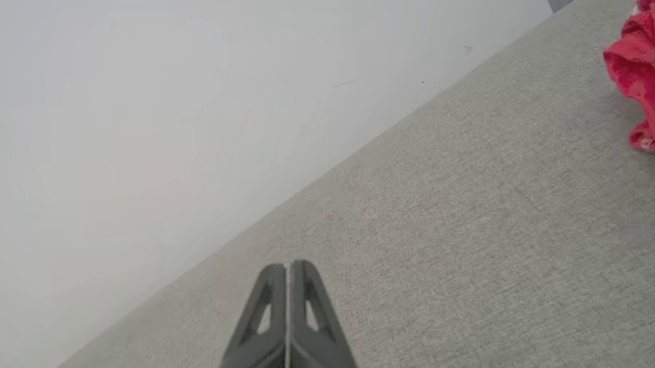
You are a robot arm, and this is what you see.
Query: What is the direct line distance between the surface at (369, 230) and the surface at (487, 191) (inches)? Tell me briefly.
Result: Best guess: 3.2 inches.
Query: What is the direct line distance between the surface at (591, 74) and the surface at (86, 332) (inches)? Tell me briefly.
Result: Best guess: 25.7 inches.
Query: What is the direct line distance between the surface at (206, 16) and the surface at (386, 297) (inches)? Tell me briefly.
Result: Best guess: 14.5 inches.
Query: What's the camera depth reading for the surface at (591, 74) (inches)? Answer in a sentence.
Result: The camera is 11.8 inches from the surface at (591, 74).
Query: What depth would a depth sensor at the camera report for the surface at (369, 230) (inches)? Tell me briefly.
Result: 12.2 inches or so.
